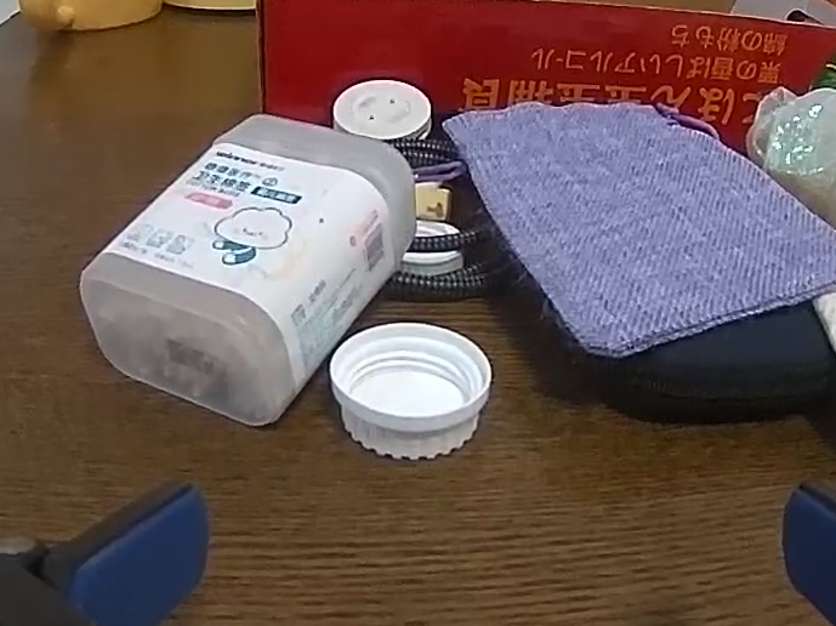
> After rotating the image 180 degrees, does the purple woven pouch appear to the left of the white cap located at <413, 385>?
yes
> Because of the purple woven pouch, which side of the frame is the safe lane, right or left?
left
